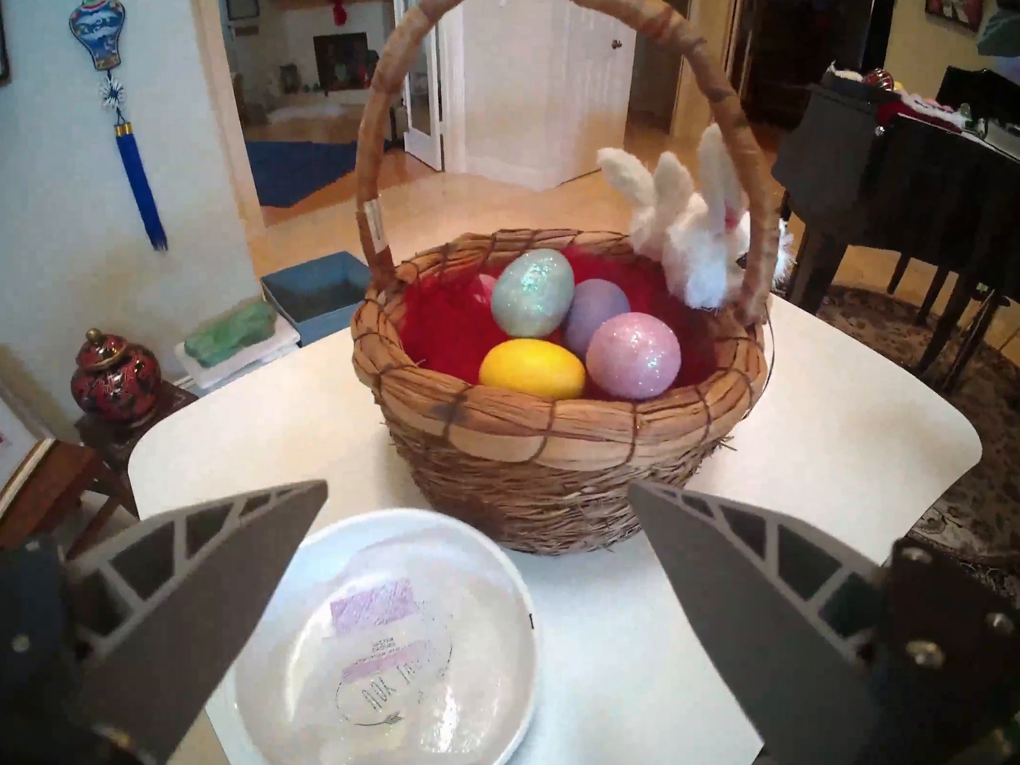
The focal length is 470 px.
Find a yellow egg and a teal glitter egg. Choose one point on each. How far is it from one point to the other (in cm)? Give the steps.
Yellow egg: at (535, 366), depth ≈ 22.7 cm
Teal glitter egg: at (535, 289), depth ≈ 23.6 cm
Difference in the image plane ≈ 3.9 cm
Depth difference = 23.6 − 22.7 = 0.9 cm
Distance = √(difference in the image plane² + depth difference²) = √(3.9² + 0.9²) = 4.0 cm
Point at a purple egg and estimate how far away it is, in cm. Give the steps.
Location: (633, 359)
Opposite edges: (589, 344), (680, 367)
Apparent size = √((680 − 589)² + (367 − 344)²) = 94 px
Real size ≈ 4.1 cm
Distance = focal length × real size ÷ apparent size = 470 × 4.1 ÷ 94 = 20.5 cm
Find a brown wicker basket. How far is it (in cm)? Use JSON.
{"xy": [530, 469], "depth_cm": 21.1}
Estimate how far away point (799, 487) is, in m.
0.311
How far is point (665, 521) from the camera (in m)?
0.095
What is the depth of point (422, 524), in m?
0.243
